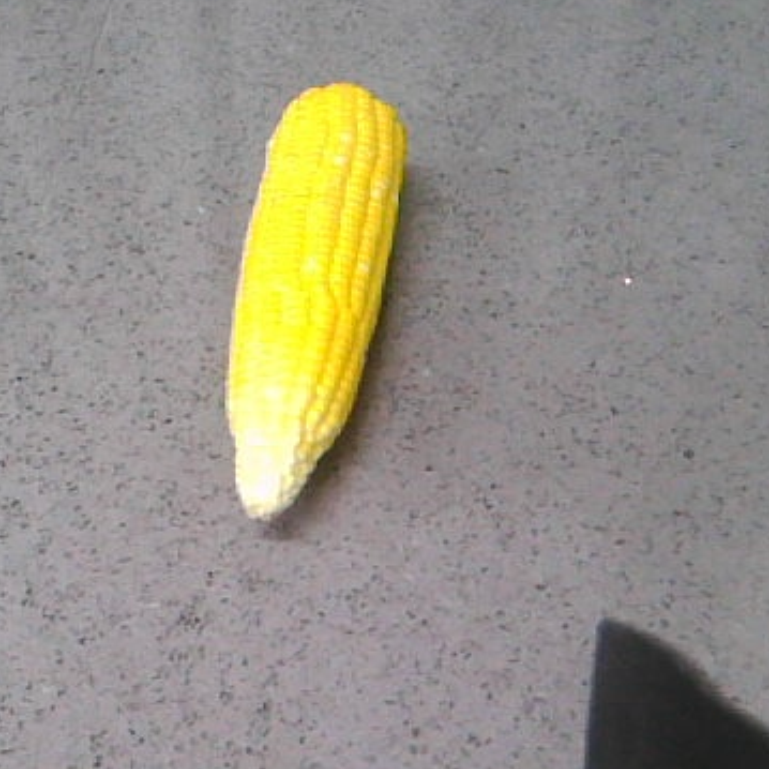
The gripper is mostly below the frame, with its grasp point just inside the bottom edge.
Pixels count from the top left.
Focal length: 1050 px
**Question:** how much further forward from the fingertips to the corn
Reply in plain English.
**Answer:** Counting only the direction the gripper points, the corn is ahead of the jaw tips by 9.9 in.

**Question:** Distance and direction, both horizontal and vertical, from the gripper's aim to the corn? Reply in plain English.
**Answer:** Centering the claw on the corn means moving it 0.6 in right and 0.7 in up.

